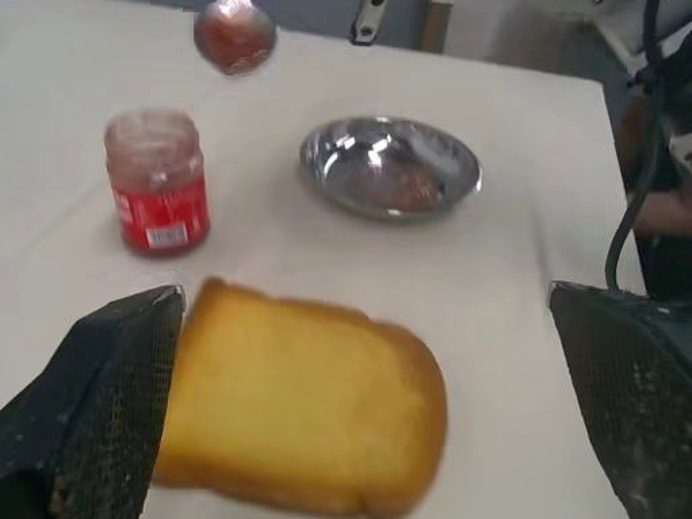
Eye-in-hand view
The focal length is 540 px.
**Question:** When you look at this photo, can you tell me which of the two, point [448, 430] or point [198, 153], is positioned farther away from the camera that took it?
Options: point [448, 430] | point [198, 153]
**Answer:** point [198, 153]

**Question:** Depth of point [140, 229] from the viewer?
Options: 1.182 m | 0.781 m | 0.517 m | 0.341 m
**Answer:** 0.341 m

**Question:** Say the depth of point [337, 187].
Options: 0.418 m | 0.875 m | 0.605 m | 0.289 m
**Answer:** 0.418 m

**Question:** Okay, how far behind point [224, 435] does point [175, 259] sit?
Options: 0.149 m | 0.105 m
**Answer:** 0.105 m

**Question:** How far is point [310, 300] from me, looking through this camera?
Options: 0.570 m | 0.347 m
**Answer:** 0.347 m

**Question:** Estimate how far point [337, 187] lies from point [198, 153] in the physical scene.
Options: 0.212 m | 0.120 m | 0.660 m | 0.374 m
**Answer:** 0.120 m

